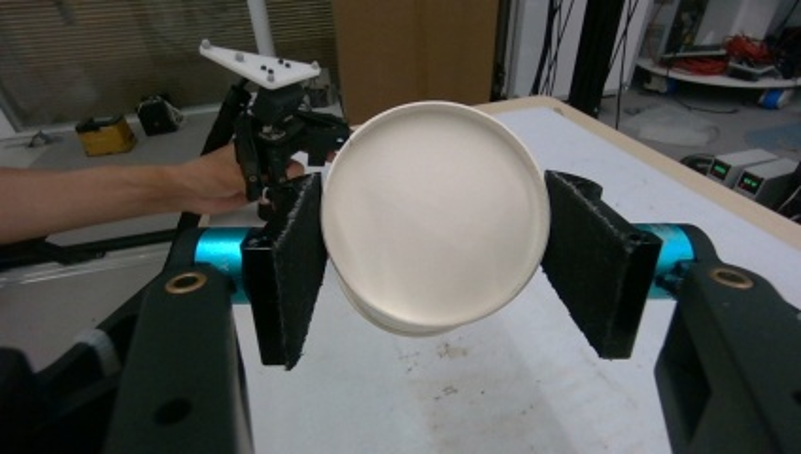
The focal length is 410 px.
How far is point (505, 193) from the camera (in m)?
0.104
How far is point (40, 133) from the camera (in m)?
1.927
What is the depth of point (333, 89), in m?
2.052
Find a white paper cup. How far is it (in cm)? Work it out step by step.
Location: (437, 212)
Opposite edges: (329, 252), (541, 176)
Apparent span = √((541 − 329)² + (252 − 176)²) = 225 px
Actual span ≈ 5.6 cm
Depth = focal length × actual span ÷ apparent span = 410 × 5.6 ÷ 225 = 10.2 cm
